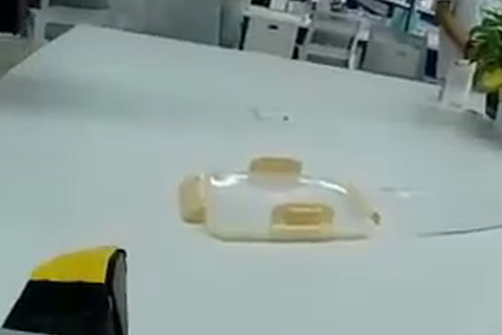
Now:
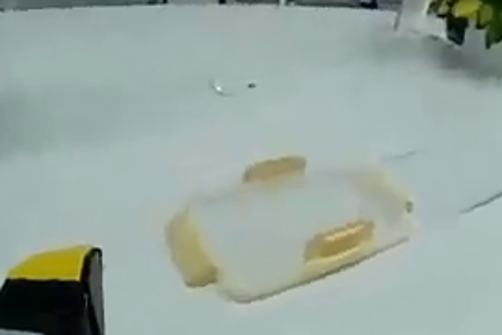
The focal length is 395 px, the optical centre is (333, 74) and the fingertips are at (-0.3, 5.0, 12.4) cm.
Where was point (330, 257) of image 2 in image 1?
[293, 226]
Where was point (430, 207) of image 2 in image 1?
[400, 226]
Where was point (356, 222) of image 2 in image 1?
[317, 204]
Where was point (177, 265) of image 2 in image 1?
[181, 208]
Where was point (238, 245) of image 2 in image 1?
[227, 204]
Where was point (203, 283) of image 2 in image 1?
[195, 221]
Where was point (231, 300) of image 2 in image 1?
[212, 237]
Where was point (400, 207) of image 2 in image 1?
[367, 213]
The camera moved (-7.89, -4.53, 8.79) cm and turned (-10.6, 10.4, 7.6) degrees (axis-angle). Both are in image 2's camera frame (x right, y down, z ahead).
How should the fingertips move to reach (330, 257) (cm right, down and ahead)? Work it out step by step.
Match in image 1: (293, 226)
Lens distortion: significant, but it mostly cancels in the depth
Without the rotation = (293, 226) rotated by (10.6, -10.4, -7.6) degrees = (238, 159)
Shift in y = 159 - 257 = -98 px
Pixels from centre = 159 - 74 = 85 px
Depth = (focal length * move down - pixels from centre * move ahead) / shift = (395 * (-4.53) - 85 * 8.79) / (-98) = (-1789.35 - 747.15) / (-98) = -2536.5 / (-98) = 25.9 cm
Right of the camera ≈ -0.2 cm
Down from the camera ≈ 13.0 cm
From the fingertips = (right, down, depth) - fingertips = (-0.2, 13.0, 25.9) - (-0.3, 5.0, 12.4) = (0.1, 8.0, 13.5) cm
Would the fingertips close on that exact spot? no
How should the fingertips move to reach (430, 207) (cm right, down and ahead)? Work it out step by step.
Match in image 1: (400, 226)
Lens distortion: significant, but it mostly cancels in the depth
Without the rotation = (400, 226) rotated by (10.6, -10.4, -7.6) degrees = (340, 140)
Shift in x = 340 - 430 = -90 px
Pixels from centre = 340 - 333 = 7 px
Depth = (focal length * move right - pixels from centre * move ahead) / shift = (395 * (-7.89) - 7 * 8.79) / (-90) = (-3116.55 - 61.53) / (-90) = -3178.08 / (-90) = 35.3 cm
Right of the camera ≈ 9.3 cm
Down from the camera ≈ 12.7 cm
From the fingertips = (right, down, depth) - fingertips = (9.3, 12.7, 35.3) - (-0.3, 5.0, 12.4) = (9.6, 7.7, 22.9) cm
Would the fingertips close on that exact spot? no
